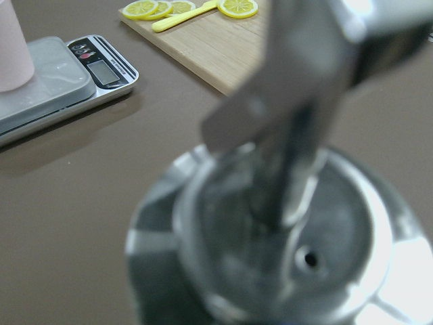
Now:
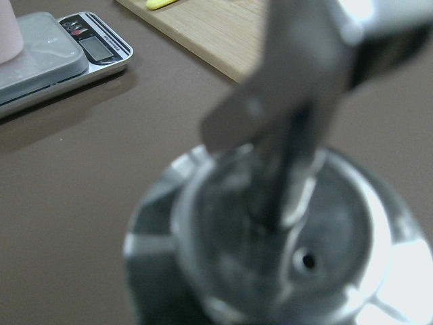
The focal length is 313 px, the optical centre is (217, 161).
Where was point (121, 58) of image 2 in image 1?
[127, 82]
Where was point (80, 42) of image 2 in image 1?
[88, 66]
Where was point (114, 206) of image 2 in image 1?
[118, 230]
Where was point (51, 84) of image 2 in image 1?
[60, 109]
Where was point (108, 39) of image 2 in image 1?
[115, 63]
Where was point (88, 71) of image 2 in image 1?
[96, 95]
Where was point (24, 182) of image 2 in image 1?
[33, 205]
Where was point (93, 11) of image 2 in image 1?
[101, 34]
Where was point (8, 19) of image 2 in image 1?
[19, 46]
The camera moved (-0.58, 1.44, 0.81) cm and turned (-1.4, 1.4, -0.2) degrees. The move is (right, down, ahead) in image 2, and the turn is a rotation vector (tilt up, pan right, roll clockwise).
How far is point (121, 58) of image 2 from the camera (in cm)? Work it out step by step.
Same point in image 1: (127, 82)
Lens distortion: small
Without the rotation = (127, 82) rotated by (1.4, -1.4, 0.2) degrees = (118, 73)
Shift in y = 73 - 58 = 15 px
Pixels from centre = 73 - 161 = -88 px
Depth = (focal length * move down - pixels from centre * move ahead) / shift = (313 * 1.44 - (-88) * 0.81) / 15 = (450.72 - (-71.28)) / 15 = 522 / 15 = 34.8 cm
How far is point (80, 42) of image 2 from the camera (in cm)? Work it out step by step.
Same point in image 1: (88, 66)
Lens distortion: small
Without the rotation = (88, 66) rotated by (1.4, -1.4, 0.2) degrees = (78, 56)
Shift in y = 56 - 42 = 14 px
Pixels from centre = 56 - 161 = -105 px
Depth = (focal length * move down - pixels from centre * move ahead) / shift = (313 * 1.44 - (-105) * 0.81) / 14 = (450.72 - (-85.05)) / 14 = 535.77 / 14 = 38.3 cm
